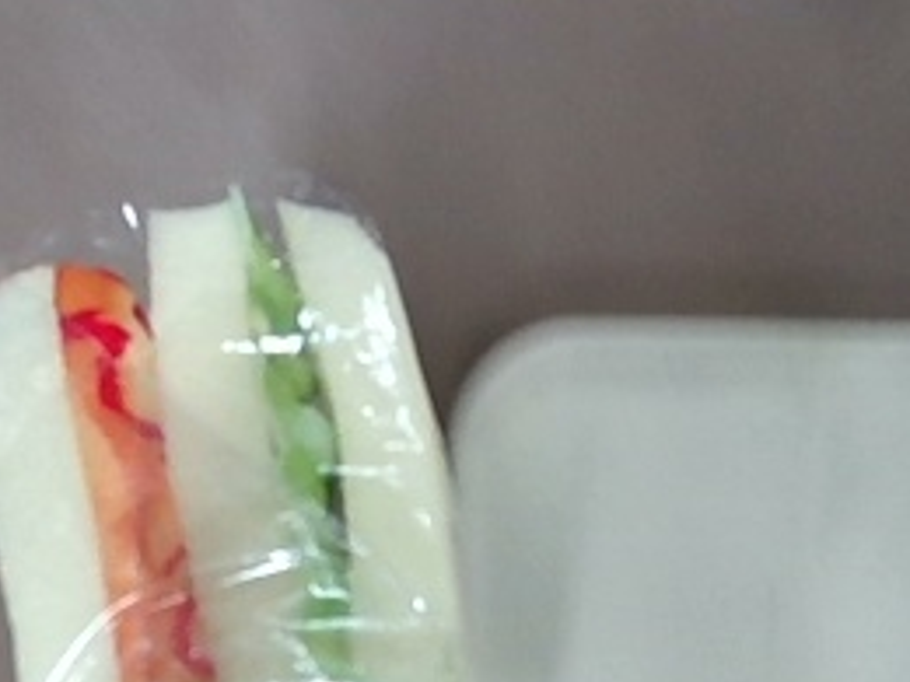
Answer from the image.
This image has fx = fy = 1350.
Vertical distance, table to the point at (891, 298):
0.0 cm.
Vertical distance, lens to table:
35.8 cm.
